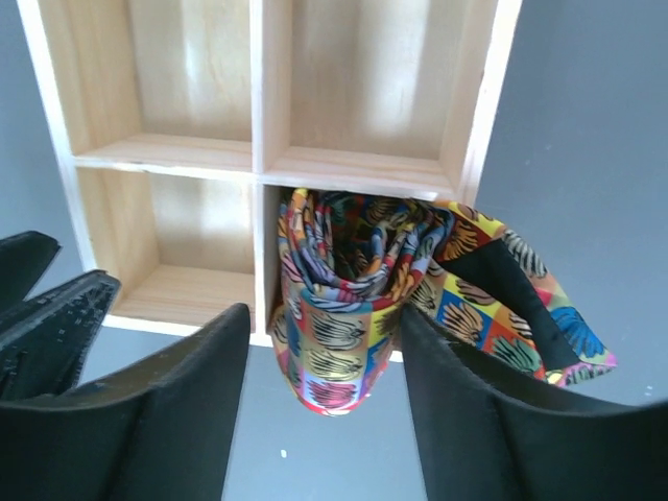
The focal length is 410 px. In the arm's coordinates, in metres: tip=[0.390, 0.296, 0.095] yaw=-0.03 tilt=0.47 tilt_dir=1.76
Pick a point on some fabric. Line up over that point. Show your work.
Fabric: at (362, 256)
Going straight down, the gripper lands at: (323, 309)
Error right in the image: about 0.013 m
Error up in the image: about 0.019 m
Image right, in the arm's axes = (cos(yaw), sin(yaw)) = (cos(-0.03), sin(-0.03)) = (1.000, -0.030)
Image up, in the arm's axes = (-sin(yaw), cos(yaw)) = (0.030, 1.000)
Move = error right * image right + error up * image up = 0.013 * (1.000, -0.030) + 0.019 * (0.030, 1.000) = (0.014, 0.019) m
Target = tip + move = (0.390, 0.296) + (0.014, 0.019) = (0.404, 0.315) m
Length of the move = sqrt(0.014^2 + 0.019^2) = 0.024 m
Already lined up (within 0.02 m)? 0.024 >= 0.02, so no
